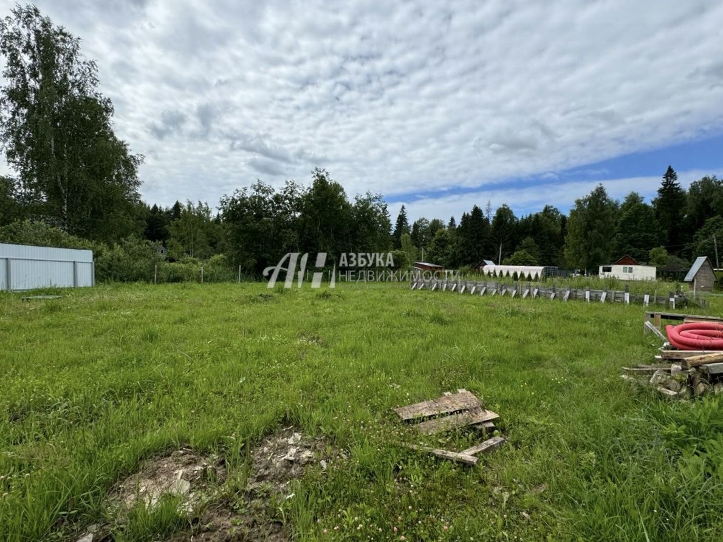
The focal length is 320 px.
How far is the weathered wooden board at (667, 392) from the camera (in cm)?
362.5
